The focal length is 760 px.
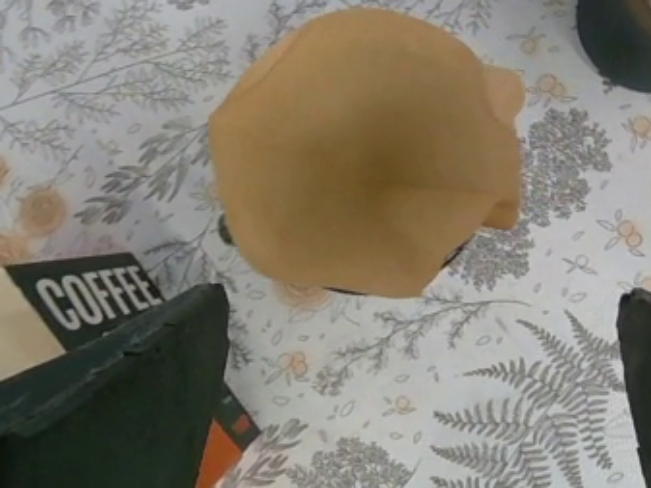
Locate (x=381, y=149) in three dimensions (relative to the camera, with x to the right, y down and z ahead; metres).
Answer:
(0.024, -0.041, 0.321)

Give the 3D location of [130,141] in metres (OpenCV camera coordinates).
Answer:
(-0.113, -0.061, 0.459)

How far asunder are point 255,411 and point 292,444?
0.093 ft

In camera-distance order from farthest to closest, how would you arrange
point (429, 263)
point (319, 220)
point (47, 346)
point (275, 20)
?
point (275, 20) → point (47, 346) → point (319, 220) → point (429, 263)

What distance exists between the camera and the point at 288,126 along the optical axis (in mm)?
290

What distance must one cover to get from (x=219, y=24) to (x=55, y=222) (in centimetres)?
15.2

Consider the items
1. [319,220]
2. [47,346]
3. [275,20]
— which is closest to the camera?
[319,220]

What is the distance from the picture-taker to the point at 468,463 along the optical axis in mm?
433

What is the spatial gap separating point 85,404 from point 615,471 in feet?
1.298

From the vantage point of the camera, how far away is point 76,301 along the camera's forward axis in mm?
367

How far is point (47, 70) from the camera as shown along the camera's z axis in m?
0.466

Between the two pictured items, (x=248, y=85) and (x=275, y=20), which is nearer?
(x=248, y=85)

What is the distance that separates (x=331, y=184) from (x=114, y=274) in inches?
6.20

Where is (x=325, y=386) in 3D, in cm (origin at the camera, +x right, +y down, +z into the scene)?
(0.1, 8.2, 44.4)

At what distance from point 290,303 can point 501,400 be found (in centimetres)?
13.4

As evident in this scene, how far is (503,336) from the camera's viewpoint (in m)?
0.428

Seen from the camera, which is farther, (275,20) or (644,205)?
(275,20)

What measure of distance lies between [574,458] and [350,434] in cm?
13.0

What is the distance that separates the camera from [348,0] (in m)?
0.438

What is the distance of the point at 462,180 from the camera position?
27.7 cm

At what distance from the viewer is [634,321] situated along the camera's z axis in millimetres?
133

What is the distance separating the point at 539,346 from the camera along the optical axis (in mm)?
425

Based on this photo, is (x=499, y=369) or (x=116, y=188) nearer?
(x=499, y=369)
